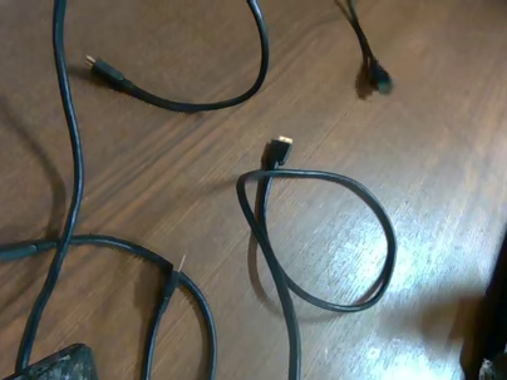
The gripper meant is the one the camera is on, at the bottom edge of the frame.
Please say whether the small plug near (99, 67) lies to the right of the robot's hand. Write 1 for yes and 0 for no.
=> 0
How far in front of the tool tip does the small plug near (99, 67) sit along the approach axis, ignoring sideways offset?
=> about 24.8 centimeters
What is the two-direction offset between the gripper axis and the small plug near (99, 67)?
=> left by 14.7 centimeters, up by 4.6 centimeters
